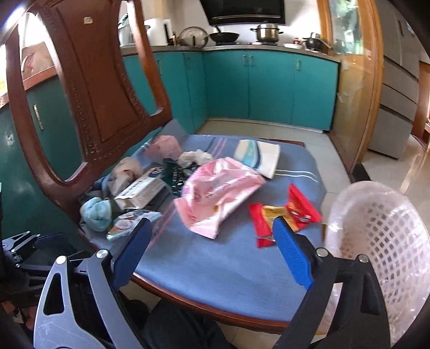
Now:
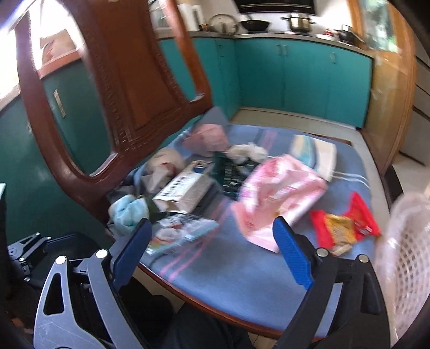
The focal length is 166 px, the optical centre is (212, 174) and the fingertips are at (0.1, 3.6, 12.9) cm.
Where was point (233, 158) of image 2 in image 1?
[180, 163]
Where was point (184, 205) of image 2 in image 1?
[138, 202]
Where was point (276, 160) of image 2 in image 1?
[215, 162]
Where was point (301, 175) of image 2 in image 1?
[238, 174]
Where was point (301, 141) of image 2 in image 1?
[246, 145]
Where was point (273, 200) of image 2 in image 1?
[211, 196]
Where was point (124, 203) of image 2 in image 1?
[92, 203]
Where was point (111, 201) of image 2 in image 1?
[82, 203]
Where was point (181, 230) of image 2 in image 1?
[133, 221]
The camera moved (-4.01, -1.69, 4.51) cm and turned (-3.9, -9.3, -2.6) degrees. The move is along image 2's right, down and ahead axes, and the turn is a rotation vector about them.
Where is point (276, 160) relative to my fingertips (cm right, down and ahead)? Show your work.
In image 1: (215, 162)
Lens distortion: too large to triangulate
Depth by eye ≈ 21.5 cm
Right of the camera ≈ 8.7 cm
Down from the camera ≈ -1.9 cm
From the fingertips = (right, down, depth) − fingertips = (8.7, -1.9, 21.5) − (0.1, 3.6, 12.9) = (8.6, -5.5, 8.6) cm
Would the fingertips close on that exact spot? no
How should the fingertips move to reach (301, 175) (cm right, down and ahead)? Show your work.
In image 1: (238, 174)
Lens distortion: too large to triangulate
Depth by eye ≈ 19.8 cm
Right of the camera ≈ 11.9 cm
Down from the camera ≈ 0.2 cm
From the fingertips = (right, down, depth) − fingertips = (11.9, 0.2, 19.8) − (0.1, 3.6, 12.9) = (11.8, -3.4, 6.9) cm
Would the fingertips close on that exact spot? no
